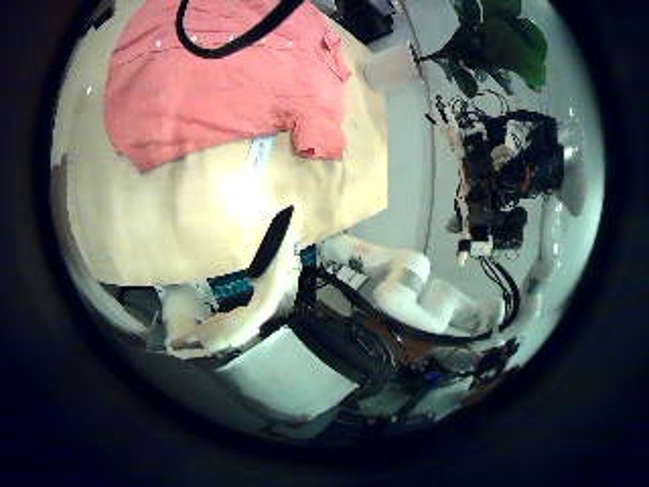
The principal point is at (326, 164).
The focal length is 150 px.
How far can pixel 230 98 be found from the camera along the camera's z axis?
0.797 feet

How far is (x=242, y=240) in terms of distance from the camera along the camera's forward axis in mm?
264

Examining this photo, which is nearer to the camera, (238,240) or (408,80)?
(238,240)

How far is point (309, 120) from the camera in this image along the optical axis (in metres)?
0.38

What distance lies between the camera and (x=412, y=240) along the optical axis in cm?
100.5

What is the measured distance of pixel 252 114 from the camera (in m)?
0.27

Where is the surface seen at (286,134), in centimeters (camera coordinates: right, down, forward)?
(-9.1, -6.7, 34.0)

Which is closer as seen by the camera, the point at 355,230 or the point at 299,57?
the point at 299,57

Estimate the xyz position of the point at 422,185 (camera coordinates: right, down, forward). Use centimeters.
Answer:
(67.3, 15.0, 96.5)

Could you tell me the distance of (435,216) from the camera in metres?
0.90

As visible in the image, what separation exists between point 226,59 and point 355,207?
0.56 m

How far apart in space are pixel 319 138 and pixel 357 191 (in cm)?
24.9

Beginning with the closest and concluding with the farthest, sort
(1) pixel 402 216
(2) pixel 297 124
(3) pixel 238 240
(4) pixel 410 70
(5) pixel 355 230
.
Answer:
(3) pixel 238 240, (2) pixel 297 124, (4) pixel 410 70, (1) pixel 402 216, (5) pixel 355 230

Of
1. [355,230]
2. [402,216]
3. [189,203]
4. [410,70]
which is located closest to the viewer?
[189,203]

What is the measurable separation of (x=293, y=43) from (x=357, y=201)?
0.54 metres

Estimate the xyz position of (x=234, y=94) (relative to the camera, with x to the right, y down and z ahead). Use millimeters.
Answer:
(-176, -133, 248)

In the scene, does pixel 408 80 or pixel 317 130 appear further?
pixel 408 80

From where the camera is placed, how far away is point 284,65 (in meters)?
0.33

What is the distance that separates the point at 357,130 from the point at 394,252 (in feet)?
1.31

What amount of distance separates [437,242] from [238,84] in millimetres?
1365

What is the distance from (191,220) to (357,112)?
56.0 cm

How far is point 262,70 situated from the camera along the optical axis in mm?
288

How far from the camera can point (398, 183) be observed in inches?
42.60
